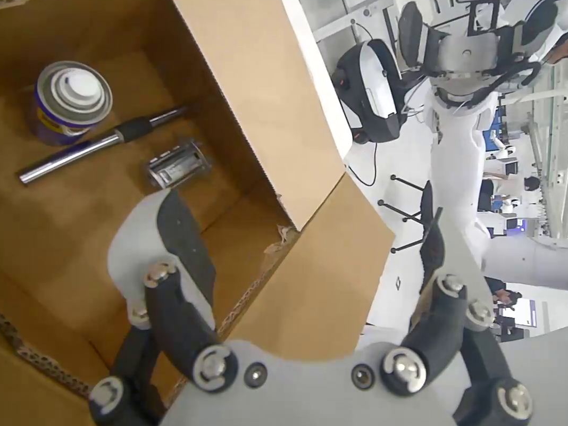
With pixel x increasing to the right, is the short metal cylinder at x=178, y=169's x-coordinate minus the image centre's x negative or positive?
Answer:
negative
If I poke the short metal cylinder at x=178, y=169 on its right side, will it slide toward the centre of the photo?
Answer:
no
